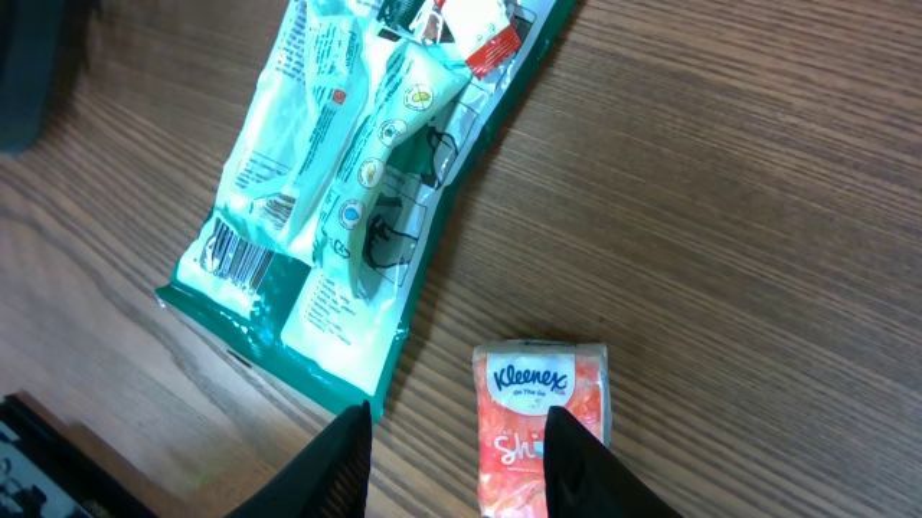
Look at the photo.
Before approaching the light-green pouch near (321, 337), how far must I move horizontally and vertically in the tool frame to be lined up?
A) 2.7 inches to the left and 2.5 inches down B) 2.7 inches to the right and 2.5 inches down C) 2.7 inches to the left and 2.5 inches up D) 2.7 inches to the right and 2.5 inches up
A) 2.7 inches to the left and 2.5 inches down
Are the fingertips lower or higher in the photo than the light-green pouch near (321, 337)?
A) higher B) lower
B) lower
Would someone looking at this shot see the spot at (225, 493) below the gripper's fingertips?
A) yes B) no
A) yes
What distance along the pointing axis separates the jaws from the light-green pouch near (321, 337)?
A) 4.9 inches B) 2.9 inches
A) 4.9 inches
